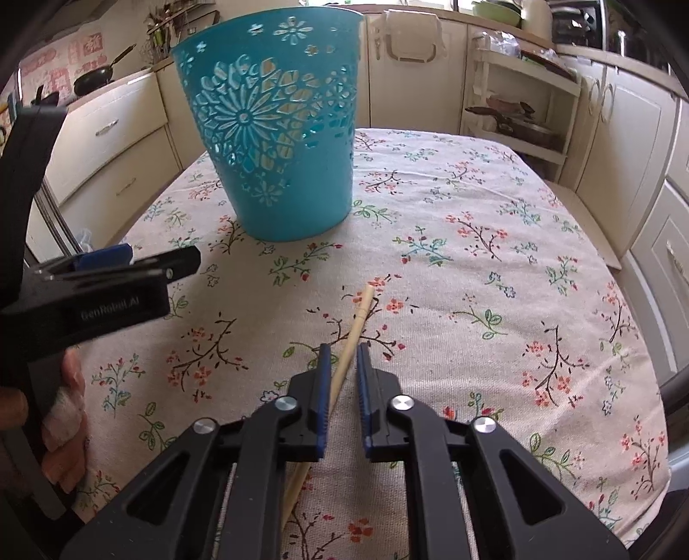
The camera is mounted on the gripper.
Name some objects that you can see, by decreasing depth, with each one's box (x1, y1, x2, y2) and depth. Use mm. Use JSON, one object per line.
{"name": "white cabinet", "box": [155, 64, 205, 169], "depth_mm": 1117}
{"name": "white cabinet", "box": [355, 18, 371, 128], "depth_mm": 913}
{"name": "white cabinet", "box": [367, 15, 467, 134], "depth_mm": 796}
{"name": "black frying pan", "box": [465, 103, 558, 149], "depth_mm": 577}
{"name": "teal plastic basket", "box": [172, 7, 363, 241], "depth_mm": 105}

